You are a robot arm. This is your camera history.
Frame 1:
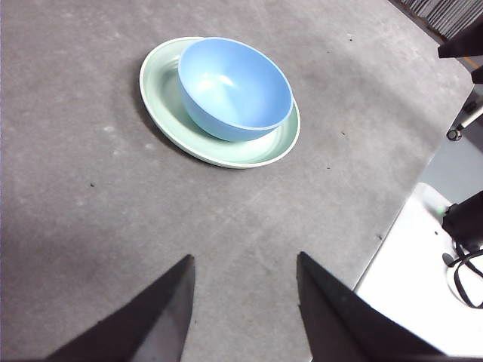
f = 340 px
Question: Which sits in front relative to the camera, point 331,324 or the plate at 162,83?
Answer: Point 331,324

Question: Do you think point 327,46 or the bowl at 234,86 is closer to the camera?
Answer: The bowl at 234,86

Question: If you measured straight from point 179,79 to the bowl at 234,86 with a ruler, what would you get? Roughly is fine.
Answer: About 4 in

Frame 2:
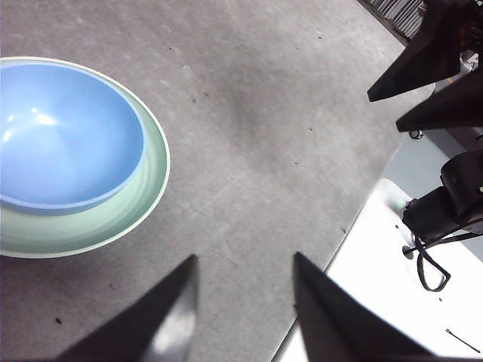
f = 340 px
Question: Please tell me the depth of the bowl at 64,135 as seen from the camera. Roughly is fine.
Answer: About 12 in

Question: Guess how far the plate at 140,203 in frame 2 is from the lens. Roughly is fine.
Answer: About 11 in

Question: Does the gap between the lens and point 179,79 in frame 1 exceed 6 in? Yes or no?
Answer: Yes

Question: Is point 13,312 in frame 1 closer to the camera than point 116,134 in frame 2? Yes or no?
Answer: Yes

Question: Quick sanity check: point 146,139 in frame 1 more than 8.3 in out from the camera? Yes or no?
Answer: Yes

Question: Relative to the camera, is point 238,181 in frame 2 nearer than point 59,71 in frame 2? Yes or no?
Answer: No

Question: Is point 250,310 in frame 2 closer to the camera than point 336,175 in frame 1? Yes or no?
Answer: Yes

